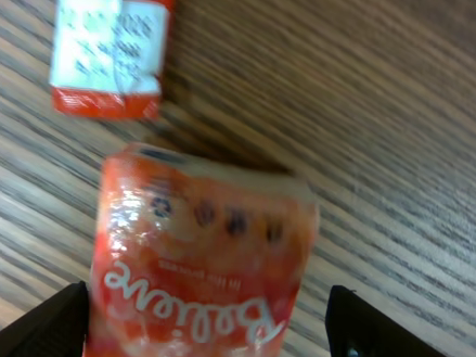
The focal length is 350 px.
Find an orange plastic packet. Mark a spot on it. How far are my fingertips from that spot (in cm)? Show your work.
Where the fingertips would meet: pixel (206, 302), depth: about 9.5 cm
Orange plastic packet: pixel (206, 224), depth: about 7.9 cm
Forward = object depth - fingertip depth = 7.9 - 9.5 = -1.6 cm
Right of the fingertips: about 0.0 cm
Down from the fingertips: about -2.3 cm
Straight-line distance = sqrt(forward^2 + right^2 + down^2) = sqrt((-1.6)^2 + 0.0^2 + (-2.3)^2) = 2.8 cm
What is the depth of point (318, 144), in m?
0.10
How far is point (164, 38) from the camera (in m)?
0.09
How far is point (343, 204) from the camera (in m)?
0.10
